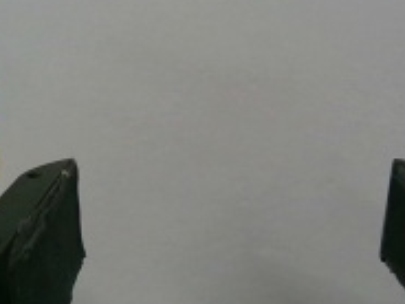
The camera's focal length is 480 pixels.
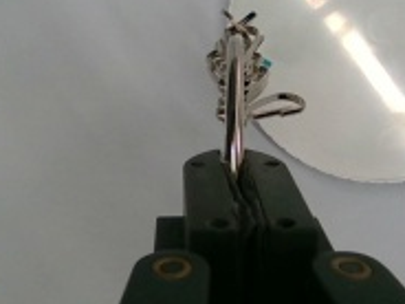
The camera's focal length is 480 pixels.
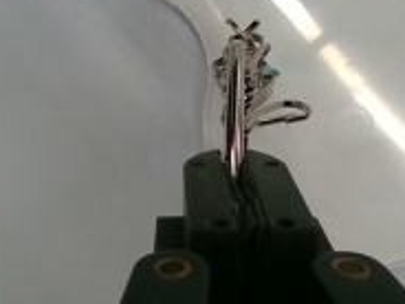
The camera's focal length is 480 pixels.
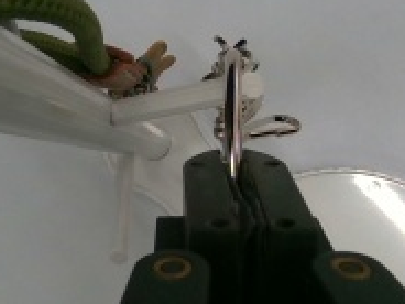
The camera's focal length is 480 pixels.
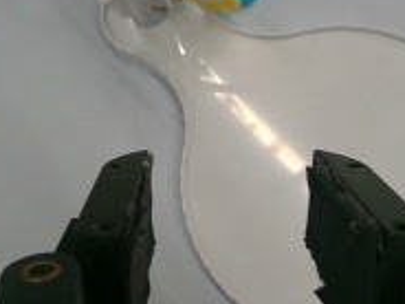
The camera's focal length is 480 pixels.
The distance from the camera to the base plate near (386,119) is 26.4 cm.
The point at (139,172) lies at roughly 9.4 cm from the camera.
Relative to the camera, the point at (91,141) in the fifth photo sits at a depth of 28.1 cm.
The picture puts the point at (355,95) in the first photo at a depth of 16.9 cm.
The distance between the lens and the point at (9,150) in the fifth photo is 28.5 cm.
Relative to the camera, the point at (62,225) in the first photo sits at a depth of 8.4 cm.
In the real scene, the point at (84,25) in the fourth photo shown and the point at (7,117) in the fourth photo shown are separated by 3.5 cm, point to point.
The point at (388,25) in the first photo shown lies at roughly 18.6 cm from the camera.
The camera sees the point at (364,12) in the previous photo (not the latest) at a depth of 27.8 cm.
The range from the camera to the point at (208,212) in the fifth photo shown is 25.2 cm.
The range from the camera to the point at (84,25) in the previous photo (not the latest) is 11.7 cm.
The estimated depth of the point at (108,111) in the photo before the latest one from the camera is 14.4 cm.
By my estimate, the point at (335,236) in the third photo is 27.8 cm from the camera.
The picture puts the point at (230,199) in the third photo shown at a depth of 9.5 cm.
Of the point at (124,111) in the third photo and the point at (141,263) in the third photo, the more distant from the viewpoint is the point at (124,111) in the third photo.
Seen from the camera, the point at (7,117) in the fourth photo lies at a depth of 9.3 cm.
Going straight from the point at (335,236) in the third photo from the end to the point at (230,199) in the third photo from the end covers 20.1 cm.
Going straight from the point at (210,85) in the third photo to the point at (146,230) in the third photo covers 10.0 cm.
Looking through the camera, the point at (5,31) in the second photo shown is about 29.7 cm away.
